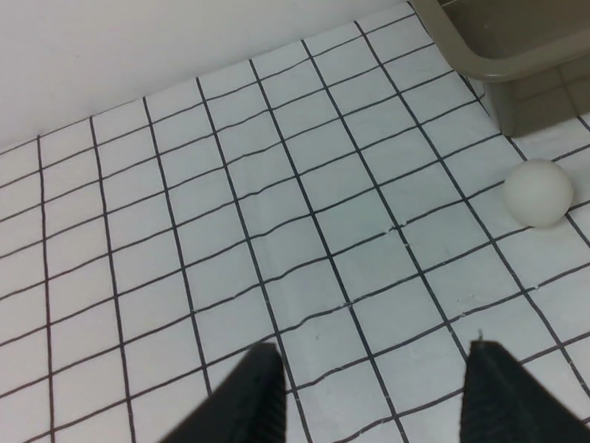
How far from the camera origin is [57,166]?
22.69 inches

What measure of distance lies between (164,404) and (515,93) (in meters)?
0.28

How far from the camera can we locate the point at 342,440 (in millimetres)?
354

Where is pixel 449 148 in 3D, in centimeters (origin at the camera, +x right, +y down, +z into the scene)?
(10.9, -5.2, 46.1)

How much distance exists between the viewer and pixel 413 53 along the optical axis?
0.54 metres

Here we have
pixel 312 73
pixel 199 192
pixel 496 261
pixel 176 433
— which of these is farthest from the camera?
pixel 312 73

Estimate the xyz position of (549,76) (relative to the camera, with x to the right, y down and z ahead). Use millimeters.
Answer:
(153, -88, 390)

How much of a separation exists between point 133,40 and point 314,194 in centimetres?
21.5

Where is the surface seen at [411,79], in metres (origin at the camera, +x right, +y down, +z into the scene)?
(0.091, -0.112, 0.518)

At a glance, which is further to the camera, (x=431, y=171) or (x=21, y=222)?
(x=21, y=222)

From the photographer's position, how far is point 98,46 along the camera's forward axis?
1.849 ft

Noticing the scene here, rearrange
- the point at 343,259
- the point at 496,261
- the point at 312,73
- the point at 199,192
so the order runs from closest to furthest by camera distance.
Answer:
the point at 496,261 < the point at 343,259 < the point at 199,192 < the point at 312,73

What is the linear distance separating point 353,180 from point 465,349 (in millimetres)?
155

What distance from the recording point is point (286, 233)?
458 mm

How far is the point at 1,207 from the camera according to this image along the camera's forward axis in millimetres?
563

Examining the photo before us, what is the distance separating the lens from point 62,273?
0.50m

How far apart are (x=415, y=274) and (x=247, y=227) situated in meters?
0.13

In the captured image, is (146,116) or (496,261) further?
(146,116)

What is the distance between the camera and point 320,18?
58.2cm

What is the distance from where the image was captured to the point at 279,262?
0.44m

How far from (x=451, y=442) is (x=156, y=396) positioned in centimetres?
17.8

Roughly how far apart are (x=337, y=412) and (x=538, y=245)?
156 mm

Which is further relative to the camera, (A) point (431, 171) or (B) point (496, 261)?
(A) point (431, 171)
